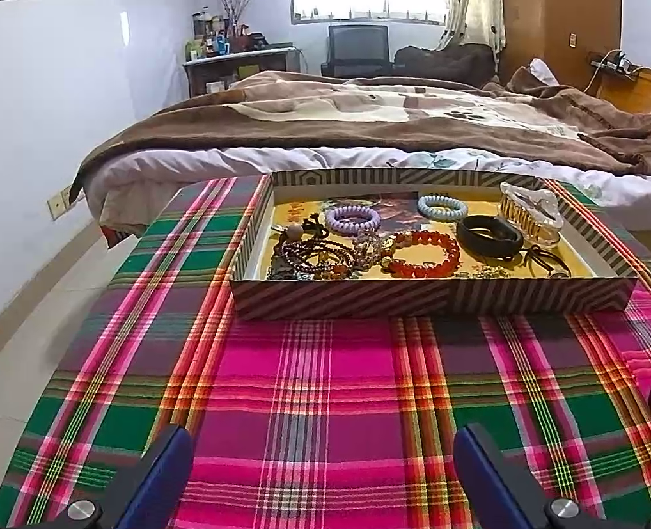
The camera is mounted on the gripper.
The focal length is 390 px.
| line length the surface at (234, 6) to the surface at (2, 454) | 3055 mm |
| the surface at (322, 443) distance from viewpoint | 188 mm |
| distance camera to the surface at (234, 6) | 2479 mm |
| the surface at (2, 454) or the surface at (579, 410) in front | the surface at (579, 410) |
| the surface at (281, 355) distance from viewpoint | 246 mm |
